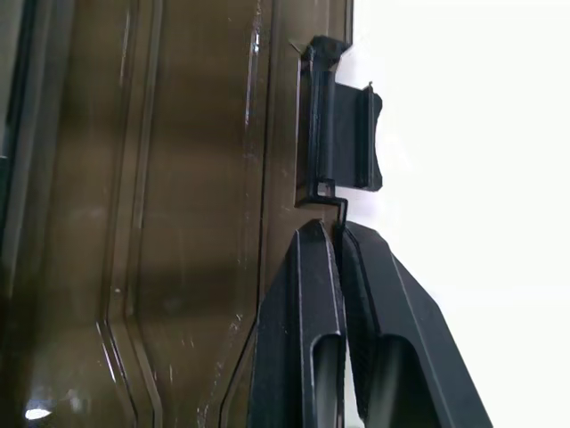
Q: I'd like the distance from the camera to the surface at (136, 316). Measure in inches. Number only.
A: 3.7
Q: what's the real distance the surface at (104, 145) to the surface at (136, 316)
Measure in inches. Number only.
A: 1.9
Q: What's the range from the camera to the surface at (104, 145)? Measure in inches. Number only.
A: 3.7
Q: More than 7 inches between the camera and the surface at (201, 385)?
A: No
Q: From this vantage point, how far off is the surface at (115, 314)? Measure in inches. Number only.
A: 3.7
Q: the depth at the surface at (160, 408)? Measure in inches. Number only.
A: 3.6
